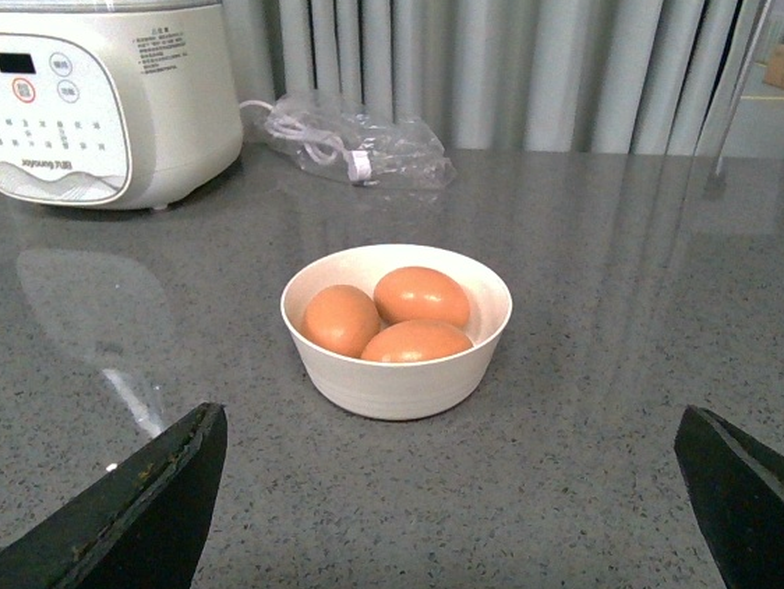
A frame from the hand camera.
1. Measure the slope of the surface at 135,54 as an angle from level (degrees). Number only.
82
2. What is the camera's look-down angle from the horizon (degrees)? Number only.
30
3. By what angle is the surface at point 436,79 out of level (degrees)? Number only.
88
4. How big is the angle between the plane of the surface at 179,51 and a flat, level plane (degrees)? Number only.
88
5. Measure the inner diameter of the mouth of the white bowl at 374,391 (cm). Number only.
11.2
